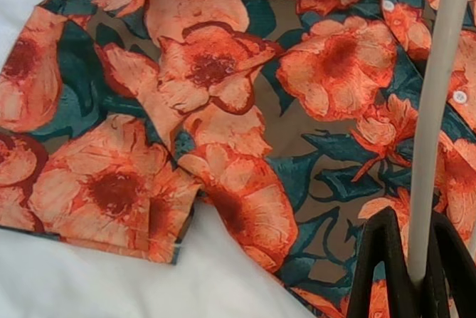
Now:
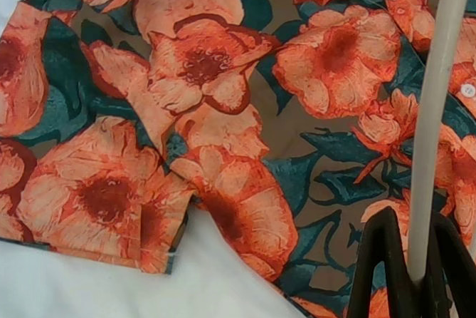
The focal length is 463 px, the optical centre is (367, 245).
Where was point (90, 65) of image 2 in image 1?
[103, 66]
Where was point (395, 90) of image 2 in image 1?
[392, 95]
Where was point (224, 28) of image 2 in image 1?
[230, 35]
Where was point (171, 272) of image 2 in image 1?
[176, 262]
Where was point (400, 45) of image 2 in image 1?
[396, 53]
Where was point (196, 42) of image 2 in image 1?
[204, 47]
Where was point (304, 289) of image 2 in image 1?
[303, 280]
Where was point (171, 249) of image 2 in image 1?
[177, 240]
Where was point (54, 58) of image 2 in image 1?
[68, 59]
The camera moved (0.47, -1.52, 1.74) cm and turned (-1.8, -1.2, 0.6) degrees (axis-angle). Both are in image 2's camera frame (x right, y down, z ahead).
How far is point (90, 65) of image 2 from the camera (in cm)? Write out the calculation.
Same point in image 1: (103, 66)
Lens distortion: small
Corrected for the turn = (103, 66) rotated by (1.8, 1.2, -0.6) degrees = (111, 54)
Disparity in x = 111 − 90 = 21 px
Pixels from centre = 111 − 367 = -256 px
Depth = (focal length × move right − pixels from centre × move ahead) ÷ disparity = (463 × 0.47 − (-256) × 1.74) ÷ 21 = (217.61 − (-445.44)) ÷ 21 = 663.05 ÷ 21 = 31.6 cm
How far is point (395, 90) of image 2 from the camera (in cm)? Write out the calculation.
Same point in image 1: (392, 95)
Lens distortion: small
Corrected for the turn = (392, 95) rotated by (1.8, 1.2, -0.6) degrees = (400, 78)
Disparity in y = 78 − 90 = -12 px
Pixels from centre = 78 − 245 = -167 px
Depth = (focal length × move down − pixels from centre × move ahead) ÷ disparity = (463 × (-1.52) − (-167) × 1.74) ÷ (-12) = (-703.76 − (-290.58)) ÷ (-12) = -413.18 ÷ (-12) = 34.4 cm
